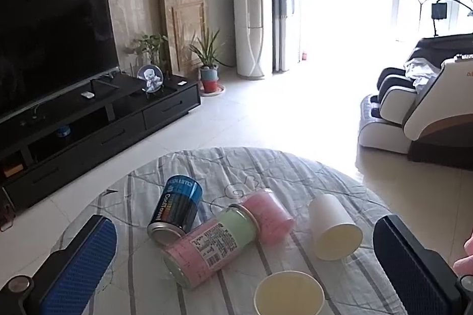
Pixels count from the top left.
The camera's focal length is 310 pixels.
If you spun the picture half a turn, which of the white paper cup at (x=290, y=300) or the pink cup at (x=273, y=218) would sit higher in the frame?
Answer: the white paper cup
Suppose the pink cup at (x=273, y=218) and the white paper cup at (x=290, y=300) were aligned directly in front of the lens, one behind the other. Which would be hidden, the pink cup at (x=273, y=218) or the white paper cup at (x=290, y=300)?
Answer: the pink cup
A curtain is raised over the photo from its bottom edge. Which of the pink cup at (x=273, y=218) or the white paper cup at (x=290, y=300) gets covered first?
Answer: the white paper cup
